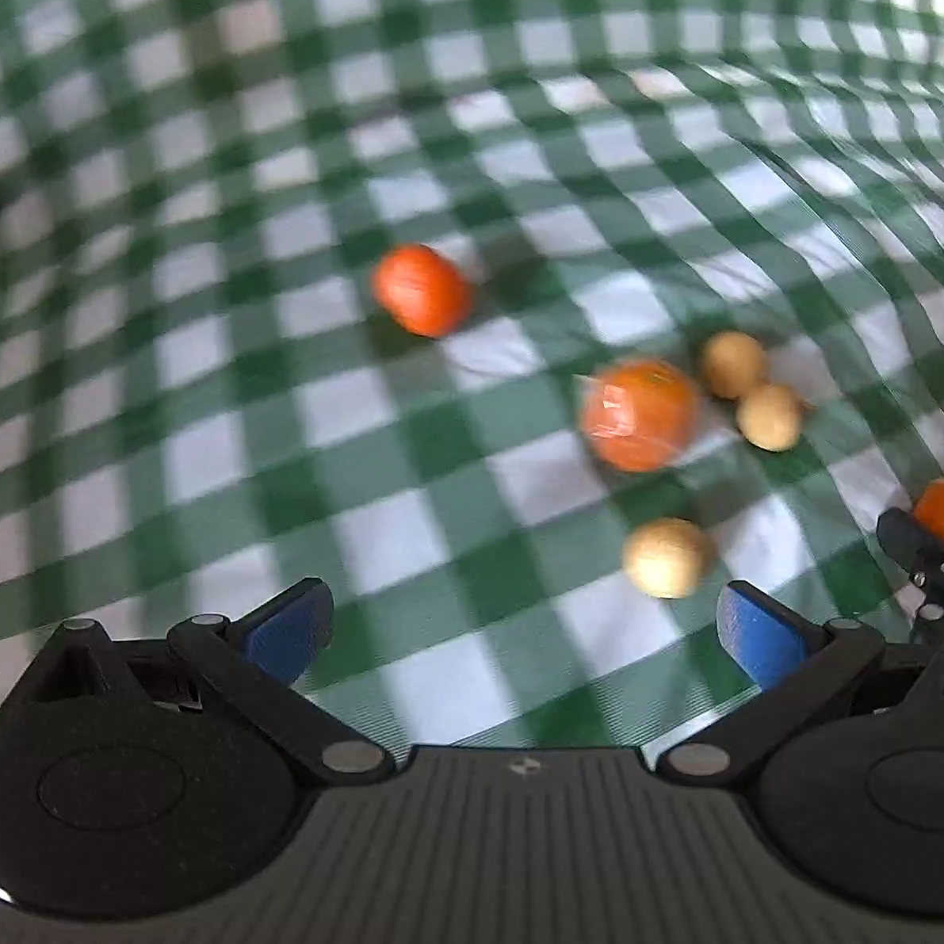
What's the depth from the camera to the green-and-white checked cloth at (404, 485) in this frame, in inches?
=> ~8.0 inches
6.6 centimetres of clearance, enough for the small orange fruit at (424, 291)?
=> Yep
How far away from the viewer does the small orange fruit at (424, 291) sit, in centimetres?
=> ~21.2 centimetres
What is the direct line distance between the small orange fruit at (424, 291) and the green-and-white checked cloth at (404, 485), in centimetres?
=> ~7.2 centimetres
